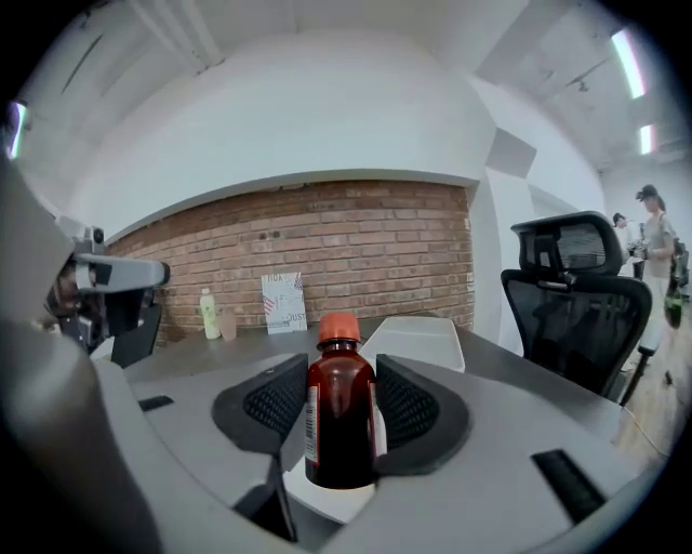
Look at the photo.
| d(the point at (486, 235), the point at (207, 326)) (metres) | 1.452 |
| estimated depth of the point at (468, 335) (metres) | 0.472 |
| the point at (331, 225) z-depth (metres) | 0.772 |
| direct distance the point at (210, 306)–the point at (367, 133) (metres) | 1.069 |
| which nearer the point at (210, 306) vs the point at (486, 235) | point at (210, 306) |
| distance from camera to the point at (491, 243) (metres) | 0.675 |
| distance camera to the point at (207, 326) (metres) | 0.595 |
